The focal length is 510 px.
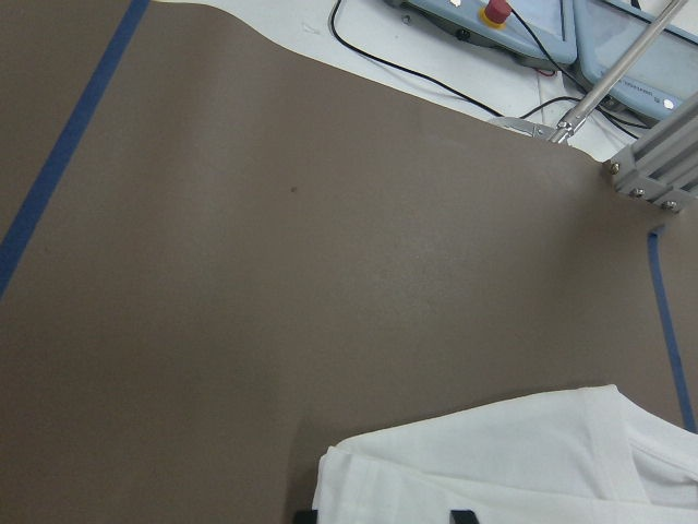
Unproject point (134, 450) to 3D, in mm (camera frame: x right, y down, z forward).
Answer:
(-90, 78, 212)

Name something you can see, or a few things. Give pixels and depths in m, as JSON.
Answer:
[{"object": "cloth", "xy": [490, 459], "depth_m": 0.263}]

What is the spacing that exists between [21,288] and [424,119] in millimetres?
273

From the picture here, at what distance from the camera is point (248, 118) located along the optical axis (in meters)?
0.313

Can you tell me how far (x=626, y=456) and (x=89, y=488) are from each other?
280 mm

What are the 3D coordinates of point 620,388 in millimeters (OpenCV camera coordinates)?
(169, 77, 316)

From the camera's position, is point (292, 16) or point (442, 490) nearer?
point (442, 490)

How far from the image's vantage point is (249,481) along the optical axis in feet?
0.726

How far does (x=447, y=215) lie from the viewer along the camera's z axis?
0.333 meters

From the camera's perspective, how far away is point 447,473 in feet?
0.827

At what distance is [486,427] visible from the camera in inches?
10.67

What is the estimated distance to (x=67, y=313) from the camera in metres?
0.227

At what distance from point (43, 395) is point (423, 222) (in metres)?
0.224

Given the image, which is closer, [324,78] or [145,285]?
[145,285]

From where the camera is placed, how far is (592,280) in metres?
0.352

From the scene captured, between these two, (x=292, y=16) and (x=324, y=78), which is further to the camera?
(x=292, y=16)

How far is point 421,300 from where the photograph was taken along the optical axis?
29.5 cm

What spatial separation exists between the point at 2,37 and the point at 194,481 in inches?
10.32
